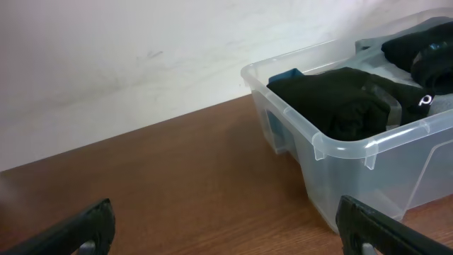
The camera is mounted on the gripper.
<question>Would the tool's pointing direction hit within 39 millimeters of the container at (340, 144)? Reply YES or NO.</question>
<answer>NO</answer>
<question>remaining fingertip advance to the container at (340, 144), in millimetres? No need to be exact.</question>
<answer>For the fingertips to be even with the container at (340, 144), the arm must advance 78 millimeters.</answer>
